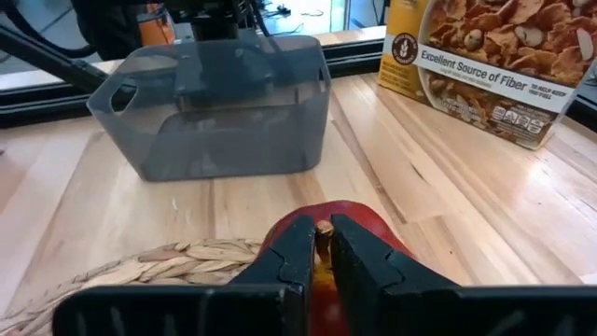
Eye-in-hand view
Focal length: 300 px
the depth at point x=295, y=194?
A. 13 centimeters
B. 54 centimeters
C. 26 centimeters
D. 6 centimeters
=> C
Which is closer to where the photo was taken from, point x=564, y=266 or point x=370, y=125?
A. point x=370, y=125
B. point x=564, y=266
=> B
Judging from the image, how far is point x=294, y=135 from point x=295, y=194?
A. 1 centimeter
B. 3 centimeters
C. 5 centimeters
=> C
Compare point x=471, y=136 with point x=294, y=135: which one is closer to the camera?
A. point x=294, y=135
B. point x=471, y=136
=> A
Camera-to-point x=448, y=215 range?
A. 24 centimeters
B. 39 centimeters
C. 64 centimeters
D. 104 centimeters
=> A
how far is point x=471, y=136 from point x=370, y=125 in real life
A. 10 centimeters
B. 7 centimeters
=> A
